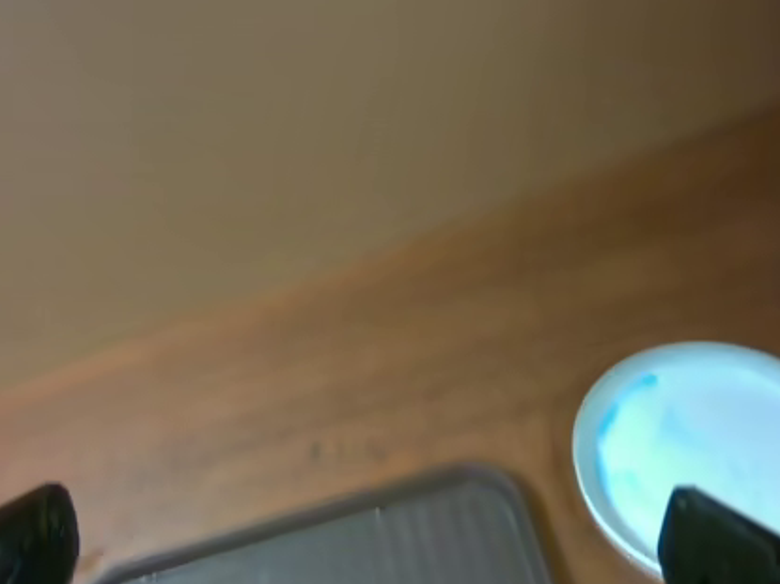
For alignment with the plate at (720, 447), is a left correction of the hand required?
No
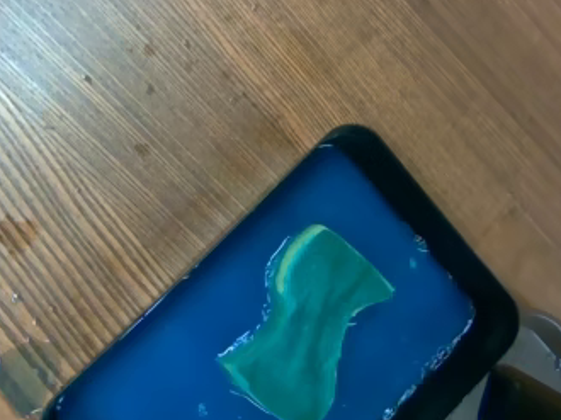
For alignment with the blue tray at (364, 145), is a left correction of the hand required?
No
